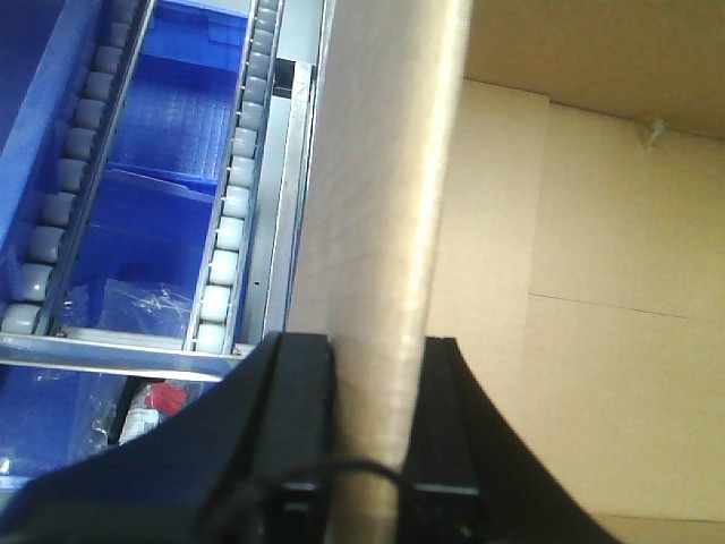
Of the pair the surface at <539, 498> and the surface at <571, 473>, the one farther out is the surface at <571, 473>.
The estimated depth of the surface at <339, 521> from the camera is 8.9 cm.
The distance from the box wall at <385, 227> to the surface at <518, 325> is 27.9 cm.
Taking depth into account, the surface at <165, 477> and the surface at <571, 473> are 33.7 cm apart.
